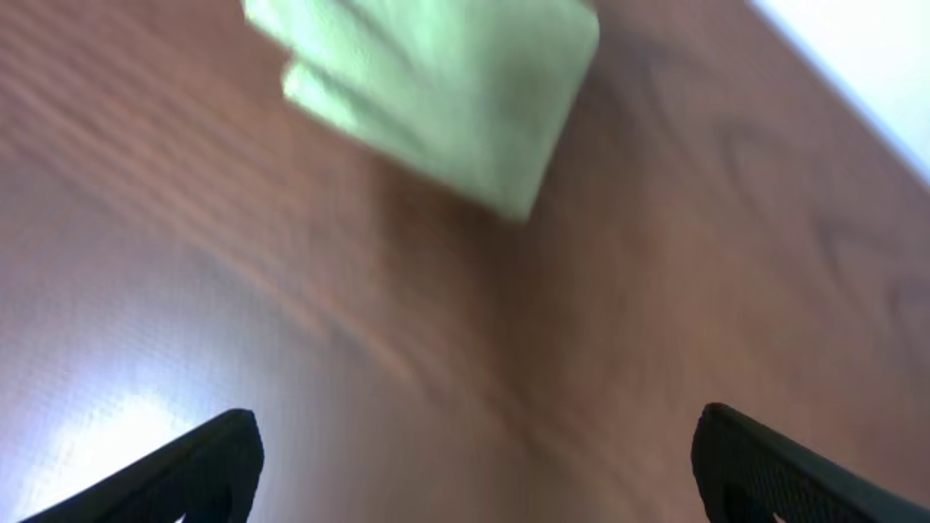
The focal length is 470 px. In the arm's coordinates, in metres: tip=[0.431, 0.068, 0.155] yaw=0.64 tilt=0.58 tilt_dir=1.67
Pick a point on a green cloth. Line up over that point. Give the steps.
Green cloth: at (443, 79)
Where the gripper would land: (365, 334)
Error right in the image ~ 0.042 m
Error up in the image ~ 0.145 m
Image right, in the arm's axes = (cos(yaw), sin(yaw)) = (cos(0.64), sin(0.64)) = (0.802, 0.597)
Image up, in the arm's axes = (-sin(yaw), cos(yaw)) = (-0.597, 0.802)
Move = error right * image right + error up * image up = 0.042 * (0.802, 0.597) + 0.145 * (-0.597, 0.802) = (-0.053, 0.141) m
Target = tip + move = (0.431, 0.068) + (-0.053, 0.141) = (0.378, 0.209) m
Length of the move = sqrt((-0.053)**2 + 0.141**2) = 0.151 m
Lined up before the move (within 0.02 m)? 0.151 >= 0.02, so no
